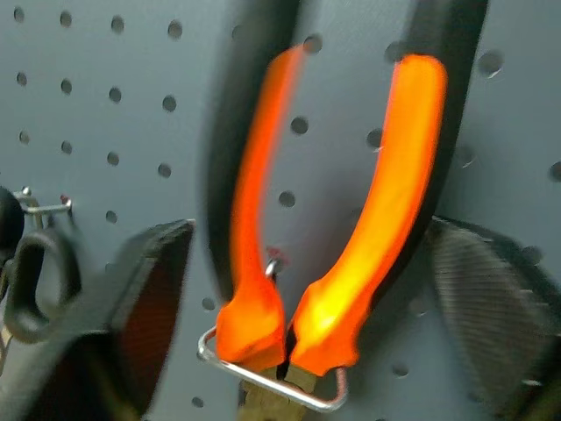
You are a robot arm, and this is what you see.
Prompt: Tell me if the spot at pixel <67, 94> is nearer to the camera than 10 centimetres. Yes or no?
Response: No

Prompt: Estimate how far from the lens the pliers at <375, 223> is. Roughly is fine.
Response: 8 centimetres

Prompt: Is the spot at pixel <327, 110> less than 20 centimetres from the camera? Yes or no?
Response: Yes

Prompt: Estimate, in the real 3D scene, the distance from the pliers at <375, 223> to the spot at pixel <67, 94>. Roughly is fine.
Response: 14 centimetres

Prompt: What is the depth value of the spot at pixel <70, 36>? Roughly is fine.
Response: 14 centimetres

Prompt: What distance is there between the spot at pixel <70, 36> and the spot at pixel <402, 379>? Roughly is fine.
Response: 18 centimetres

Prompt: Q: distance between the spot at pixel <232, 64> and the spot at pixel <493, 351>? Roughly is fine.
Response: 8 centimetres

